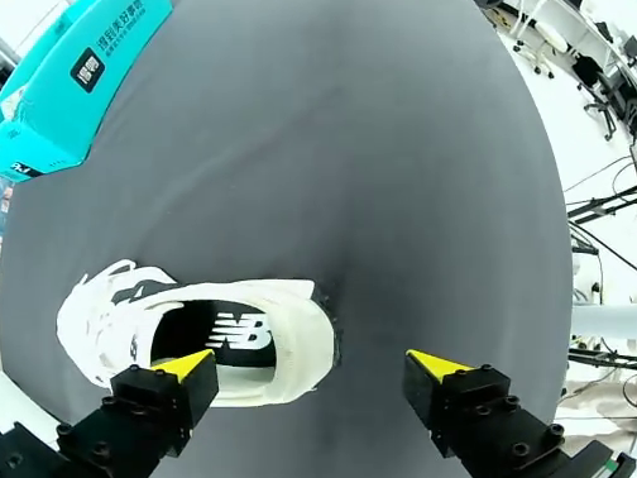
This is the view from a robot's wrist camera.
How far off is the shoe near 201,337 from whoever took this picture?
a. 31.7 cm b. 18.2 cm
b
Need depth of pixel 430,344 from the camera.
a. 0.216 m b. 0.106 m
a
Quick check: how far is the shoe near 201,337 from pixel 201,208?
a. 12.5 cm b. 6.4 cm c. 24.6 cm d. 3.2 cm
a
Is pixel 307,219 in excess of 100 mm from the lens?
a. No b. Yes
b
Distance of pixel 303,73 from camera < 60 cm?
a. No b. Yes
b
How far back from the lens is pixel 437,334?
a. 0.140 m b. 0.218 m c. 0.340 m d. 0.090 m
b
